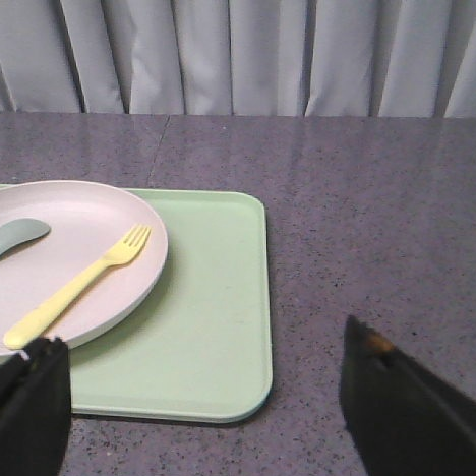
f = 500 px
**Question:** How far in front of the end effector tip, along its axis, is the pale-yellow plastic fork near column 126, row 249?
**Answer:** About 31.2 centimetres along the axis.

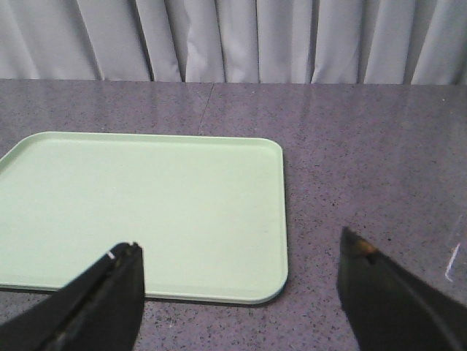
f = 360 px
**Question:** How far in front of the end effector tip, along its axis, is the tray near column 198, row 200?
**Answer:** About 28.4 centimetres along the axis.

